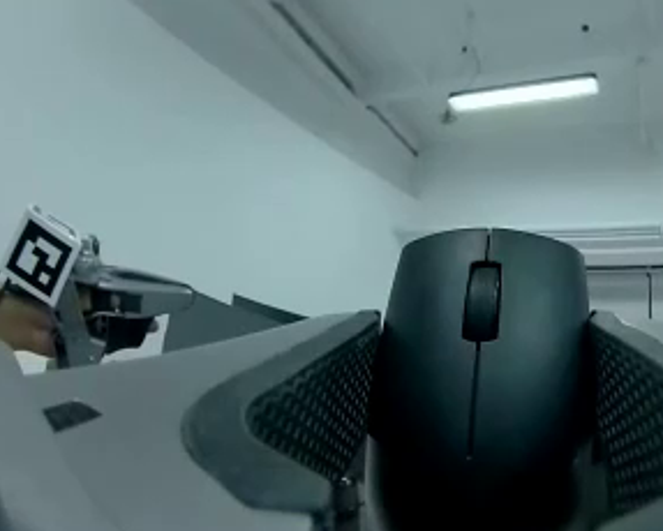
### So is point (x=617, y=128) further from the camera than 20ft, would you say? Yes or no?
no

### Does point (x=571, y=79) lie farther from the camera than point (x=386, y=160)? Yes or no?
no

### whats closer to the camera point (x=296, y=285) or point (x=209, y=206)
point (x=209, y=206)

